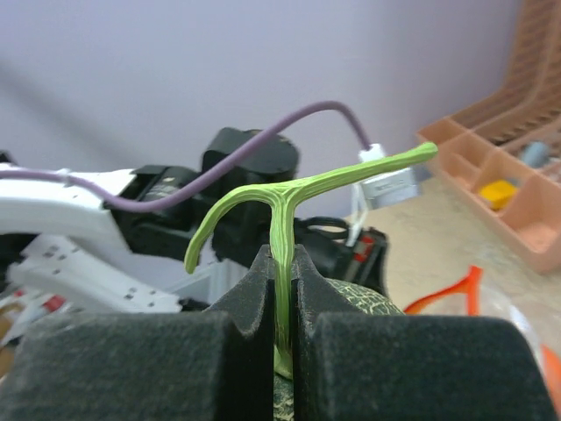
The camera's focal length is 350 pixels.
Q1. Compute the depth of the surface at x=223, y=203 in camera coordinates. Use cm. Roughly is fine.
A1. Roughly 14 centimeters

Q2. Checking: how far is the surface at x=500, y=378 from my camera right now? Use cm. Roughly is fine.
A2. Roughly 3 centimeters

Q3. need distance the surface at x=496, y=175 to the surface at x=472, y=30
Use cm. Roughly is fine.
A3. Roughly 27 centimeters

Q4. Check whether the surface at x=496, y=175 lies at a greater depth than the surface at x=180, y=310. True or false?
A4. True

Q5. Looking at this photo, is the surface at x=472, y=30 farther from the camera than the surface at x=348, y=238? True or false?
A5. True

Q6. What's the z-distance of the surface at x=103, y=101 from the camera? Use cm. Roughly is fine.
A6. Roughly 57 centimeters

